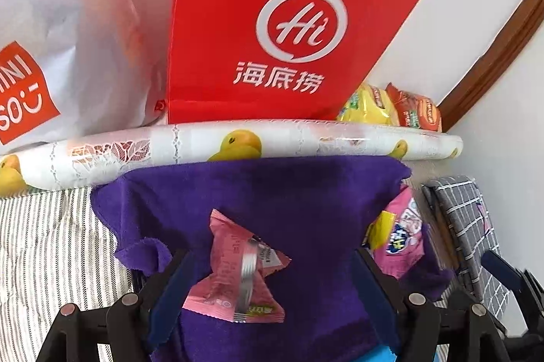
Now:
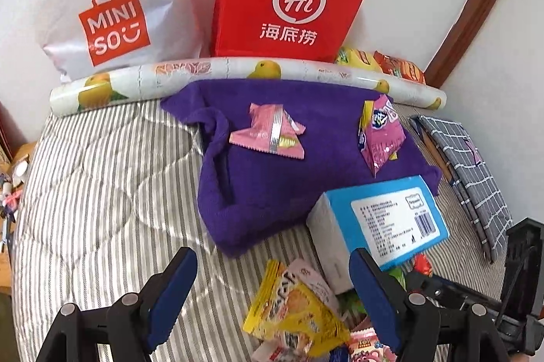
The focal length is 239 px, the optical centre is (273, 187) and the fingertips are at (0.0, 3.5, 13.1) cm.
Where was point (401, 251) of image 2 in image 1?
out of view
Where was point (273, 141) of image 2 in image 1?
[240, 308]
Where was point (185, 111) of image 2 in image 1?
[116, 231]
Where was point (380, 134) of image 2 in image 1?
[394, 259]
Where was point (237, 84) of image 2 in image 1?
[192, 174]
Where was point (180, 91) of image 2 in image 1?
[112, 184]
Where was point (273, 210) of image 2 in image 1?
out of view
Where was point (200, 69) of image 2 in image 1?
[134, 154]
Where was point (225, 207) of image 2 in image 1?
out of view
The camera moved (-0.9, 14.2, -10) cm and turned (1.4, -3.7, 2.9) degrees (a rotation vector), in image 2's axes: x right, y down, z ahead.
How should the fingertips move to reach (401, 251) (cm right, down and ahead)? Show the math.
Match in image 1: out of view, so can't triangulate
Estimated depth ≈ 19.5 cm
Right of the camera ≈ 12.0 cm
Down from the camera ≈ 6.0 cm
Offset = (right, down, depth) − fingertips = (12.0, 6.0, 19.5) − (0.0, 3.5, 13.1) = (12.0, 2.5, 6.4) cm
Is that point where the fingertips would close? no
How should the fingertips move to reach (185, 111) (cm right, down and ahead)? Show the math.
Match in image 1: (116, 231)
Lens distortion: too large to triangulate
Estimated depth ≈ 27.9 cm
Right of the camera ≈ -11.2 cm
Down from the camera ≈ -9.8 cm
Offset = (right, down, depth) − fingertips = (-11.2, -9.8, 27.9) − (0.0, 3.5, 13.1) = (-11.2, -13.3, 14.8) cm
Is that point where the fingertips would close? no
